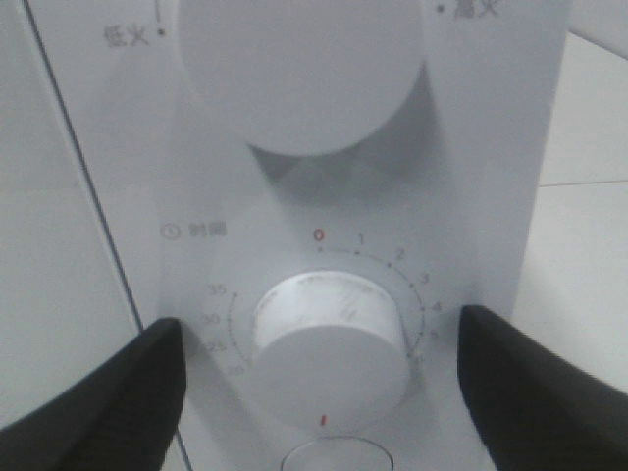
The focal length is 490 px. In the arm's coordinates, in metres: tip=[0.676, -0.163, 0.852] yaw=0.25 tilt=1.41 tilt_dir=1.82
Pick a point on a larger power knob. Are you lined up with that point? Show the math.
Larger power knob: at (299, 69)
Where the gripper would land if it went straight down: (314, 345)
Offset right in the image: about -0.005 m
Offset up in the image: about -0.013 m, after correcting for the viewing angle (in raw pixels, the point is above the landing spot)
Image right, in the arm's axes = (cos(yaw), sin(yaw)) = (cos(0.25), sin(0.25)) = (0.969, 0.247)
Image up, in the arm's axes = (-sin(yaw), cos(yaw)) = (-0.247, 0.969)
Move = offset right * image right + offset up * image up = -0.005 * (0.969, 0.247) + (-0.013) * (-0.247, 0.969) = (-0.002, -0.014) m
New position = tip + move = (0.676, -0.163) + (-0.002, -0.014) = (0.674, -0.177) m
Distance to move = sqrt((-0.002)^2 + (-0.014)^2) = 0.014 m
Lined up (within 0.02 m)? 0.014 < 0.02, so yes
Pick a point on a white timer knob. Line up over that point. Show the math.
White timer knob: at (329, 354)
Where the gripper would land if it went straight down: (314, 345)
Offset right in the image: about 0.002 m
Offset up in the image: about -0.012 m
Image right, in the arm's axes = (cos(yaw), sin(yaw)) = (cos(0.25), sin(0.25)) = (0.969, 0.247)
Image up, in the arm's axes = (-sin(yaw), cos(yaw)) = (-0.247, 0.969)
Move = offset right * image right + offset up * image up = 0.002 * (0.969, 0.247) + (-0.012) * (-0.247, 0.969) = (0.005, -0.011) m
New position = tip + move = (0.676, -0.163) + (0.005, -0.011) = (0.681, -0.174) m
Distance to move = sqrt(0.005^2 + (-0.011)^2) = 0.012 m
Lined up already (within 0.02 m)? 0.012 < 0.02, so yes
